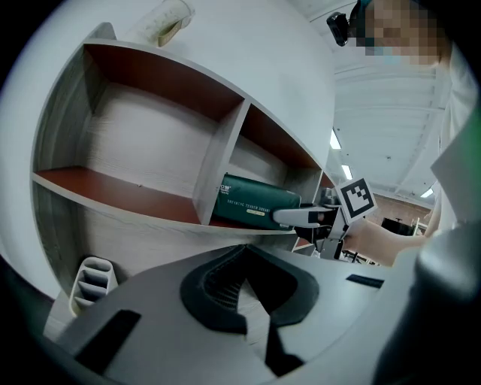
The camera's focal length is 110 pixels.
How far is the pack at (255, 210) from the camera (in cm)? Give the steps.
Physical size ~ 8.0 cm
Edges: (251, 226), (263, 182)
Size in pixels = sqrt((263 - 251)**2 + (226 - 182)**2) = 46 px
Depth = focal length * physical size / size in pixels = 110 * 8.0 / 46 = 19.1 cm
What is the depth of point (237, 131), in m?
0.155
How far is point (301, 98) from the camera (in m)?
0.360
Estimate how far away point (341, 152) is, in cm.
220.5
